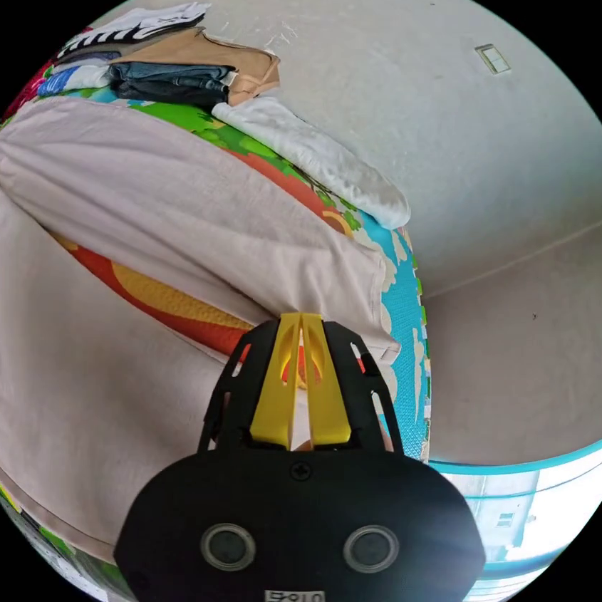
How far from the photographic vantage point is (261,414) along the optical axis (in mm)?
62

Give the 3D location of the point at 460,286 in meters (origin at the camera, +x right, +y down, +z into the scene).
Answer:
(1.434, -0.154, 1.473)

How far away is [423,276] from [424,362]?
134.1 cm

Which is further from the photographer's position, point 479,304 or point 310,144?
point 479,304

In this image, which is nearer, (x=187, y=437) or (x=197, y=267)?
(x=187, y=437)

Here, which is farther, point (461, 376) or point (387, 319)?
point (461, 376)

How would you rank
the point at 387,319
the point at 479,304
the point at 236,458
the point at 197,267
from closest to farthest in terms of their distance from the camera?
the point at 236,458 < the point at 197,267 < the point at 387,319 < the point at 479,304

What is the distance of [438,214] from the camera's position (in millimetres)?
1014

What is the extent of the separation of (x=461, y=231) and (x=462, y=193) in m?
0.312

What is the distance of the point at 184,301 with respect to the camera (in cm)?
20.2

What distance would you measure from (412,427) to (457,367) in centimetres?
137.9

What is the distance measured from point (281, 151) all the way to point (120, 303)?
500 mm

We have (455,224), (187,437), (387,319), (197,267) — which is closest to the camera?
(187,437)

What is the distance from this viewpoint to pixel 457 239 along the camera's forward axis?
3.682ft

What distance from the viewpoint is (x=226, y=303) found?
8.44 inches

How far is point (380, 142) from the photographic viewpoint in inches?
29.62

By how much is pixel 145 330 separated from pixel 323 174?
1.732 feet

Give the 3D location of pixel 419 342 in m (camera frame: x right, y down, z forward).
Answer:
(0.322, 0.107, 0.479)

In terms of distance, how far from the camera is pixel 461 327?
1358mm

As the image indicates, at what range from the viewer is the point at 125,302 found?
0.160 metres

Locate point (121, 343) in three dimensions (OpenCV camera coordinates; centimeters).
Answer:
(-17.4, 3.7, 14.5)

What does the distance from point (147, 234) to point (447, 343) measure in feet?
6.361

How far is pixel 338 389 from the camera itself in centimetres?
7.1
